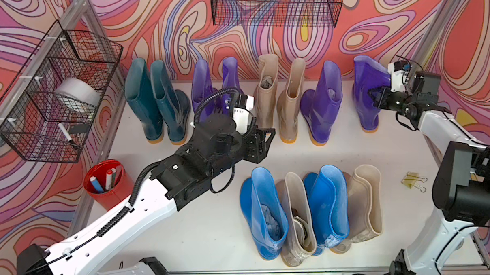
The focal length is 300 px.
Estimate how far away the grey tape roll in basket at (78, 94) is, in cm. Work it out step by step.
Opposite edges: (57, 86), (100, 101)
True span: about 11.7 cm
Span in the image = sqrt((100 - 57)^2 + (101 - 86)^2) = 46 px
Depth = focal length * true span / span in the image = 300 * 11.7 / 46 = 76.3 cm
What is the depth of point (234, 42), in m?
1.14
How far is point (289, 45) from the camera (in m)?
1.15
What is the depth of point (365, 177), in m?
0.67
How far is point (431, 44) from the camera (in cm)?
109.2
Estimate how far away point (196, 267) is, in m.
0.79
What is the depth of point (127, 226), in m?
0.44
